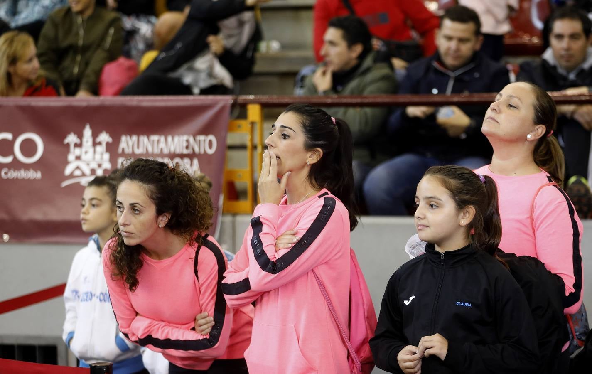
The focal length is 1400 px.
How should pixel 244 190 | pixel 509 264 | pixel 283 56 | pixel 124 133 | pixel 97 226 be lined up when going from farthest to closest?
pixel 283 56, pixel 244 190, pixel 124 133, pixel 97 226, pixel 509 264

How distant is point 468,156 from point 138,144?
231cm

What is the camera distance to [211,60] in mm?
11875

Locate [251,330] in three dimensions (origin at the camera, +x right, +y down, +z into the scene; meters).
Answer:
(-0.22, 0.70, 6.85)

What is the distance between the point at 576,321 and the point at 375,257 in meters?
2.85

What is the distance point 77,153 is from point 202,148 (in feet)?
2.90

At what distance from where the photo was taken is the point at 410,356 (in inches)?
206

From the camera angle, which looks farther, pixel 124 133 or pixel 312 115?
pixel 124 133

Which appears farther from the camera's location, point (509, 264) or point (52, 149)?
point (52, 149)

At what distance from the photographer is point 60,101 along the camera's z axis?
9.51 metres

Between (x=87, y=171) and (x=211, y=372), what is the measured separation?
3057 millimetres

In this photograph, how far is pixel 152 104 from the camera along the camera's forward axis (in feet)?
30.7

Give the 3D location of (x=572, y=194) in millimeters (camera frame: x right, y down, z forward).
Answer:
(1694, 45, 8609)

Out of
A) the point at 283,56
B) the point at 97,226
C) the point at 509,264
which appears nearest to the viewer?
the point at 509,264

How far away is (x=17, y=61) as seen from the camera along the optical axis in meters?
10.7

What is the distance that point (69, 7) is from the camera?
1341 centimetres

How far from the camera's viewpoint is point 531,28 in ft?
49.6

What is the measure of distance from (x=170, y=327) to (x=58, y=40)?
7196 mm

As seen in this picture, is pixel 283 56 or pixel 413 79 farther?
pixel 283 56

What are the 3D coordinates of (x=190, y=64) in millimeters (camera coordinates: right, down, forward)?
(-893, -1031, 11836)

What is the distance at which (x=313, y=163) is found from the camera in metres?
6.10

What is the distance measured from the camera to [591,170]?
30.7ft

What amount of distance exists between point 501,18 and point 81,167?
4649 mm
